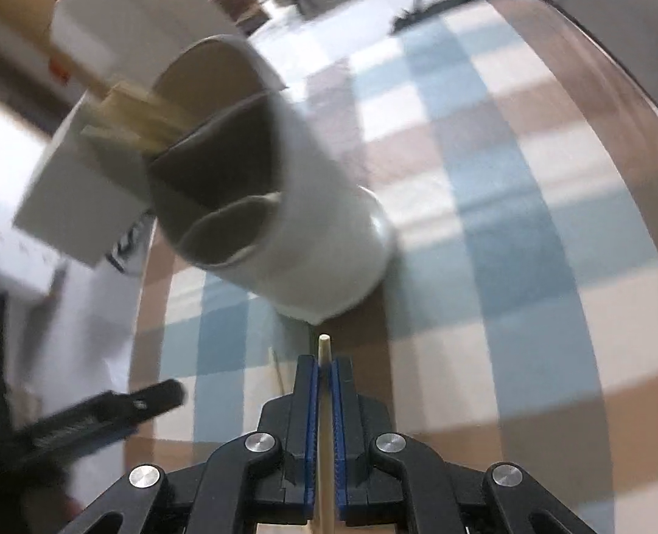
nearer item, pixel (76,45) vs pixel (229,298)	Pixel (229,298).
pixel (143,392) vs pixel (85,81) closest	Pixel (143,392).
depth of pixel (408,3)	1064 millimetres.
estimated depth of pixel (136,268)	1198 millimetres.
pixel (570,70) depth (from camera)	250 millimetres.
